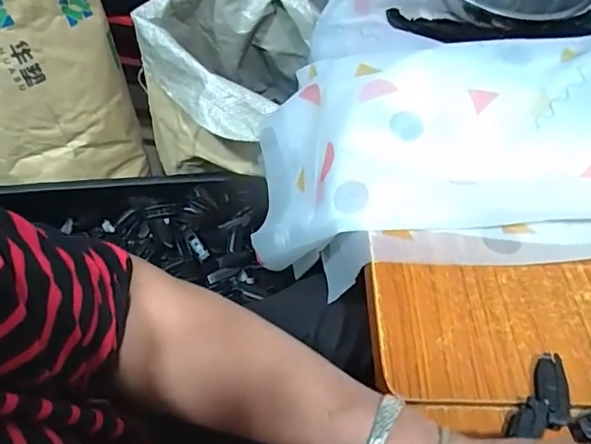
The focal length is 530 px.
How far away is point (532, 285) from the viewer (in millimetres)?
433

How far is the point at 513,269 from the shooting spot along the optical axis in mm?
439

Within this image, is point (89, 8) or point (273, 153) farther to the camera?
point (89, 8)

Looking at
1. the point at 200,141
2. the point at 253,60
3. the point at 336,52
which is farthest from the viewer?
the point at 253,60

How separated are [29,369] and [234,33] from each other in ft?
2.29

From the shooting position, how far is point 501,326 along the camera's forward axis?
412 mm

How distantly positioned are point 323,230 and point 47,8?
547 mm

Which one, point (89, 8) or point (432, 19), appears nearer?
point (432, 19)

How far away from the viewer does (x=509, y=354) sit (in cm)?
39.9

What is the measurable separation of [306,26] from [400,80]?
0.31m

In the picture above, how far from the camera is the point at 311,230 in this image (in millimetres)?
489

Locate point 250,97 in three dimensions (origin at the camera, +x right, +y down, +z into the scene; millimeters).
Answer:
(-59, -161, 679)

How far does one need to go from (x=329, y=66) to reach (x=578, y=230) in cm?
29.4

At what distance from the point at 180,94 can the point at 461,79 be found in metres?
0.38

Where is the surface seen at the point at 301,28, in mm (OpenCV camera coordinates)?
(9, -290, 782)

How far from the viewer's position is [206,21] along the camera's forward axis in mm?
816

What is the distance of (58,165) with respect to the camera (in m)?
0.86

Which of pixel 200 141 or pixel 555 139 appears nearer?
pixel 555 139

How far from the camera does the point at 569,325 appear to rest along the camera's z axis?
0.41 meters

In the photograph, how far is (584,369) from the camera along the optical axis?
15.51 inches

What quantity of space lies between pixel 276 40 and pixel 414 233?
51.5 centimetres

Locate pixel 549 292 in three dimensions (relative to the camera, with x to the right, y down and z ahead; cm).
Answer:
(20.3, 5.5, 43.2)

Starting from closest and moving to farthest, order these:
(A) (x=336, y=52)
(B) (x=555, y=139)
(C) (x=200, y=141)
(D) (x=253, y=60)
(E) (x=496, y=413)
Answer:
(E) (x=496, y=413), (B) (x=555, y=139), (A) (x=336, y=52), (C) (x=200, y=141), (D) (x=253, y=60)
